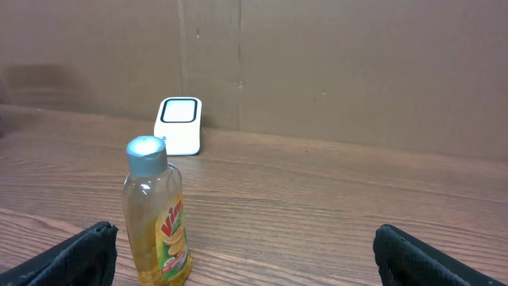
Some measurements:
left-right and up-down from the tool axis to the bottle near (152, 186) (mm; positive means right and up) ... [-83, -51]
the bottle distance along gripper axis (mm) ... 107
